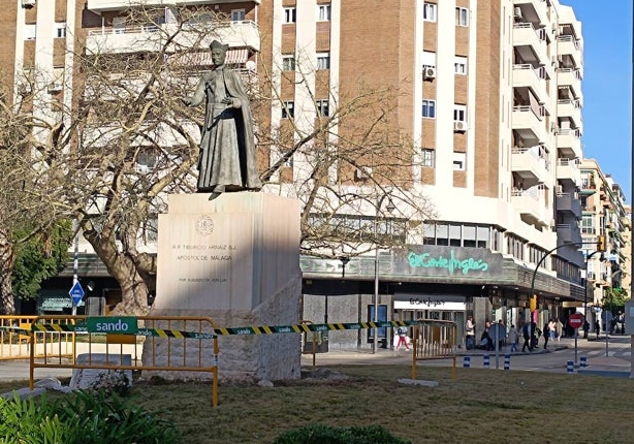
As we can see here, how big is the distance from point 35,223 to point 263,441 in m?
18.0

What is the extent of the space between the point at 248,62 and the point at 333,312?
13.2m

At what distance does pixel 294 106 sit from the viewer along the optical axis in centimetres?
5010

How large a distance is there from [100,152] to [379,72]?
25.9m

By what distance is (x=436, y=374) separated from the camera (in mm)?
18934

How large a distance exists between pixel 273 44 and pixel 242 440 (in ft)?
140

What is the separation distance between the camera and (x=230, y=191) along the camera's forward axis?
14820 mm

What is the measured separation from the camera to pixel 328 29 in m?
51.3

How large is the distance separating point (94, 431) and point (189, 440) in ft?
6.35

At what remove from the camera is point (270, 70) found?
35497 mm

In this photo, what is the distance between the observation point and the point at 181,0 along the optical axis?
51125 millimetres

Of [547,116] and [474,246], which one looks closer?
[474,246]

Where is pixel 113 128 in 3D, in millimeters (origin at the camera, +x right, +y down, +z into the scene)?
(-5346, -2450, 26200)

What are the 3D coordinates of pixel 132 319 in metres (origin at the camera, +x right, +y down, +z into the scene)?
(-2.27, 1.20, 12.33)

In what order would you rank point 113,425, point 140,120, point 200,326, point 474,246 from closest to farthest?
point 113,425
point 200,326
point 140,120
point 474,246

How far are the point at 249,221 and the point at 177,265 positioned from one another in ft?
4.52

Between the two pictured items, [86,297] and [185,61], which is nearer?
[185,61]

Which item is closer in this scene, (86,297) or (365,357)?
(365,357)

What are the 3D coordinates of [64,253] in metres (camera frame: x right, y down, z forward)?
(-11.98, 1.49, 47.38)

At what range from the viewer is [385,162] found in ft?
96.2

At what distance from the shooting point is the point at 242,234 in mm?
14352

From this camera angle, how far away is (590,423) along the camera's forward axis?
1178 centimetres

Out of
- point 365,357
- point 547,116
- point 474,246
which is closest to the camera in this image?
point 365,357
